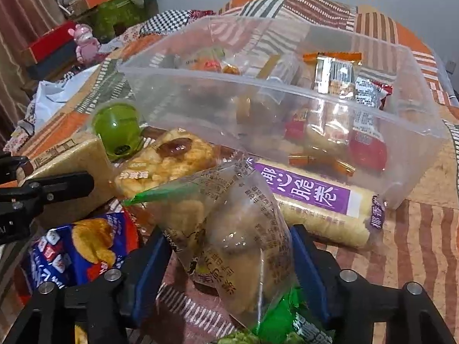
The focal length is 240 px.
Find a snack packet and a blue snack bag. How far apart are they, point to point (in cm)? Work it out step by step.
Snack packet: at (221, 220), depth ≈ 9.7 cm
Blue snack bag: at (71, 255), depth ≈ 9.5 cm
Difference across the image ≈ 7.8 cm
Depth difference = 9.7 − 9.5 = 0.2 cm
Straight-line distance = √(difference across the image² + depth difference²) = √(7.8² + 0.2²) = 7.8 cm
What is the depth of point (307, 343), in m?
0.085
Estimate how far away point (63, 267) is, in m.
0.090
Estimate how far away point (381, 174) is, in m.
0.139
